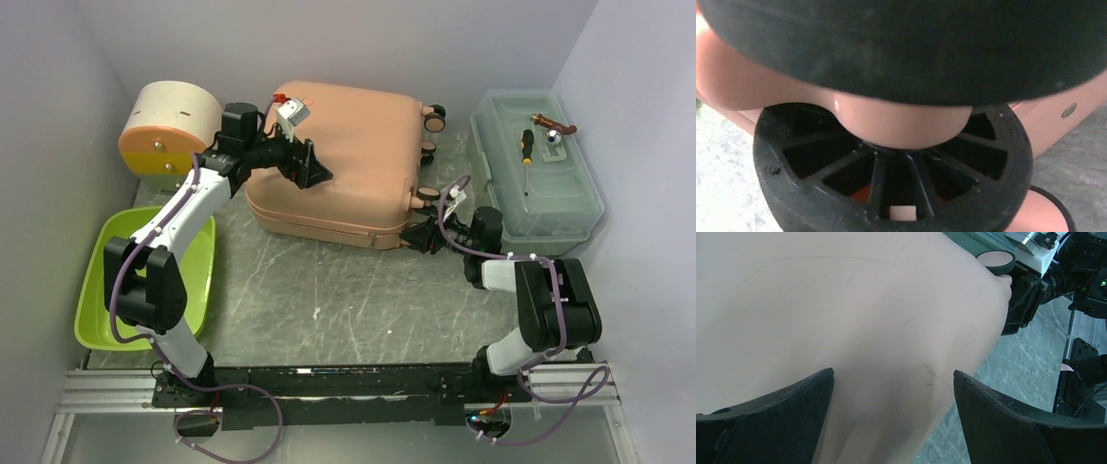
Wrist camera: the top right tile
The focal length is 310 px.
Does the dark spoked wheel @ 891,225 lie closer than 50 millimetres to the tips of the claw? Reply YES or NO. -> NO.
